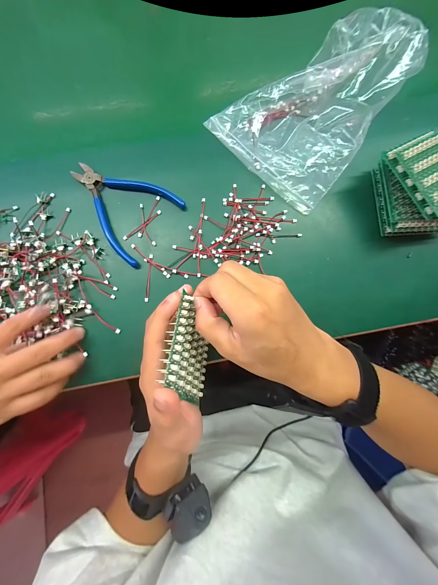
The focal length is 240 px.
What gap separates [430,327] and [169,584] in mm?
779

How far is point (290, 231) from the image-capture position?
30.9 cm

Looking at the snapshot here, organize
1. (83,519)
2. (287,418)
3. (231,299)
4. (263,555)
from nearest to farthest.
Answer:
(231,299) < (263,555) < (83,519) < (287,418)

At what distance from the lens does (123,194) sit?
318 millimetres

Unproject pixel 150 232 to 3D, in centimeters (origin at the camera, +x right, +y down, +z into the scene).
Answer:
(-8.8, -7.9, 29.9)

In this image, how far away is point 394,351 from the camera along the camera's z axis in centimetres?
66.6

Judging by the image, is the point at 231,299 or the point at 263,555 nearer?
the point at 231,299

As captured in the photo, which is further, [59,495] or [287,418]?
[59,495]

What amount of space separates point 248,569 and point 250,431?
161 millimetres

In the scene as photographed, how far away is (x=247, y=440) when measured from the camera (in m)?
0.400

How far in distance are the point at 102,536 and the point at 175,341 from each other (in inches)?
10.07

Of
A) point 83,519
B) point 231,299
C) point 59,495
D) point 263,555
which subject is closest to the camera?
point 231,299

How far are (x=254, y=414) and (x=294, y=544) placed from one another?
156mm

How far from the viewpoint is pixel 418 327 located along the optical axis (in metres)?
0.681

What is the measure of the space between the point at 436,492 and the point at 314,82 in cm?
44.2

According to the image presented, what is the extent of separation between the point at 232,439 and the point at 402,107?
0.561m

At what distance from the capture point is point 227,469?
359 millimetres

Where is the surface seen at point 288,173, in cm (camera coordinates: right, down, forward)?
(9.1, -16.0, 31.2)

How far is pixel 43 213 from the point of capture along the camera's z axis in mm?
289

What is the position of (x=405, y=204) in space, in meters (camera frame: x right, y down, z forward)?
(0.214, -0.104, 0.280)

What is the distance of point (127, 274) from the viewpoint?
0.969 ft

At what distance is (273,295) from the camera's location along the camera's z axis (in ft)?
0.570

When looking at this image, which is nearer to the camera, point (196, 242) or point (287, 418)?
point (196, 242)
